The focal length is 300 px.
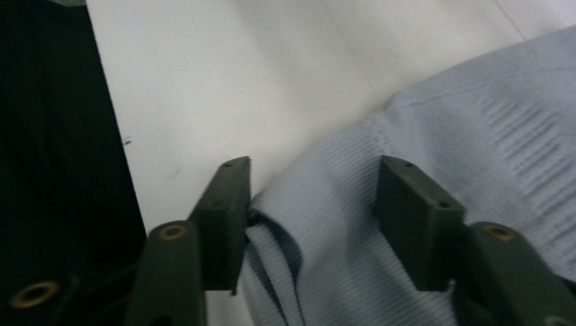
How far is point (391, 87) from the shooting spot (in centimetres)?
13.8

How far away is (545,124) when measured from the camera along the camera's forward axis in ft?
0.314

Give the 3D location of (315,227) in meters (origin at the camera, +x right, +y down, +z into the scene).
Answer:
(0.008, 0.019, 0.085)

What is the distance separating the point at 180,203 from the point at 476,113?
111 millimetres

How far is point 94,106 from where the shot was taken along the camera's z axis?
0.694ft

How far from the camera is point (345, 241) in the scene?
90 millimetres

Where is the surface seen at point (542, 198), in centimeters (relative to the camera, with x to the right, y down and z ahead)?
(7.9, 1.1, 9.0)

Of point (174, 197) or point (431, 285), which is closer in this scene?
point (431, 285)

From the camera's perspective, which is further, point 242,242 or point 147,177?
point 147,177

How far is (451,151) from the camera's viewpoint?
97mm

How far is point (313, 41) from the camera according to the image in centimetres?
14.3

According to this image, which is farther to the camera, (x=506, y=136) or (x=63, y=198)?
(x=63, y=198)

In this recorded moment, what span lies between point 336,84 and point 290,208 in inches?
2.91

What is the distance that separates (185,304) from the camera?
0.152 feet

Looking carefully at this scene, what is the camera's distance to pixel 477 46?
149 mm

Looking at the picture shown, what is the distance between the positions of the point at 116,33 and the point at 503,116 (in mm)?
162

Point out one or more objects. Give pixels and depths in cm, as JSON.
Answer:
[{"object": "cloth", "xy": [347, 238], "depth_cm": 9.0}]

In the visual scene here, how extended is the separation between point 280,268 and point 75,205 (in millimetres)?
182
